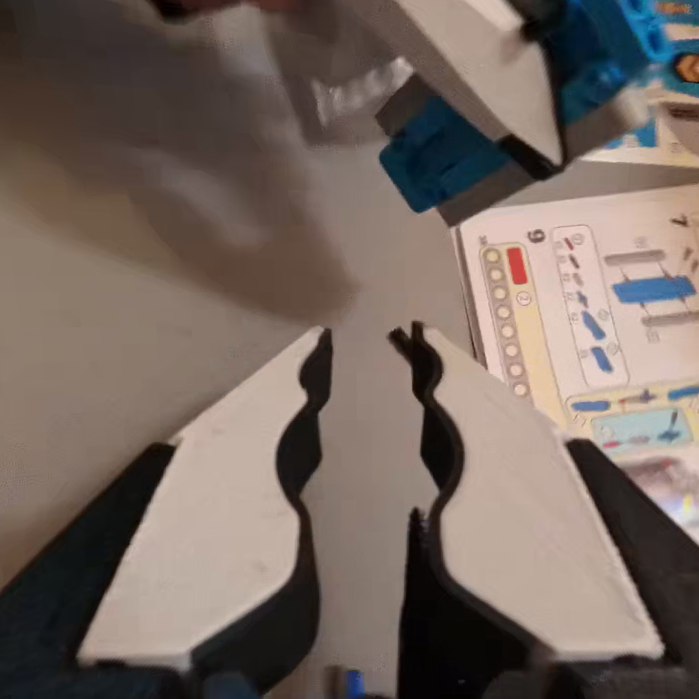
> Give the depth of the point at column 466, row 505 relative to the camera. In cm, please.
about 7.9 cm
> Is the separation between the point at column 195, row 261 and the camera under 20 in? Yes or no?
yes
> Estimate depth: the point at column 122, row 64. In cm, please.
about 24.3 cm
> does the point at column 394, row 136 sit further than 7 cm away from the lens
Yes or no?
yes
